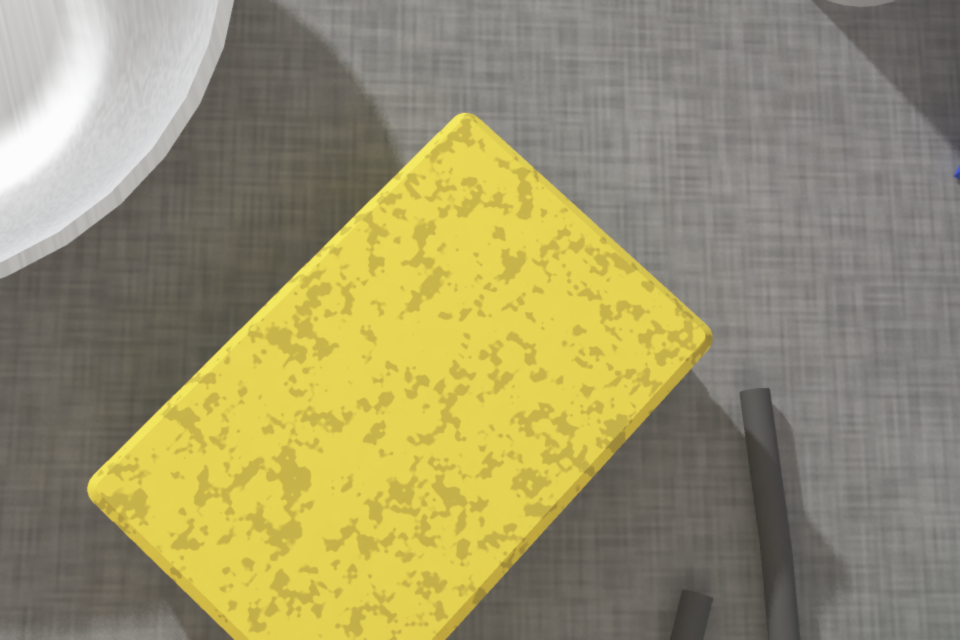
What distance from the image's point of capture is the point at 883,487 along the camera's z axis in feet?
1.010

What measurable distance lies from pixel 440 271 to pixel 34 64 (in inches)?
4.14

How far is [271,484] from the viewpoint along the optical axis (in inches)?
10.56

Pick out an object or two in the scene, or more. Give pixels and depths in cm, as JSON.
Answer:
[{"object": "sponge", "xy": [404, 407], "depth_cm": 27.3}]

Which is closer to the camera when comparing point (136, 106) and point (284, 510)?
point (284, 510)

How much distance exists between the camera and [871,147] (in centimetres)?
32.5

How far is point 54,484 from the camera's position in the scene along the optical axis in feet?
0.966

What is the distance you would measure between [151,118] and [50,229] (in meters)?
0.031

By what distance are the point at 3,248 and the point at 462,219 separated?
3.58 inches

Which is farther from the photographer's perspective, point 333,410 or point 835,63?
point 835,63

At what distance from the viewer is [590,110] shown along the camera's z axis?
32.1 centimetres

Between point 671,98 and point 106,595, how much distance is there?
165 millimetres

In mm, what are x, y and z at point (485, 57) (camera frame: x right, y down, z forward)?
(1, -60, 322)

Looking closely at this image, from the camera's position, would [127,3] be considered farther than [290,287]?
Yes

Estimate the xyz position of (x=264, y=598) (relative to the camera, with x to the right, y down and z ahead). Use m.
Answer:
(-0.040, 0.052, 0.264)

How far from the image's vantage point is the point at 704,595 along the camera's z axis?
29.3 centimetres

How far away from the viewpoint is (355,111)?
1.040 ft

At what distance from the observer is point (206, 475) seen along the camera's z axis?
10.54 inches
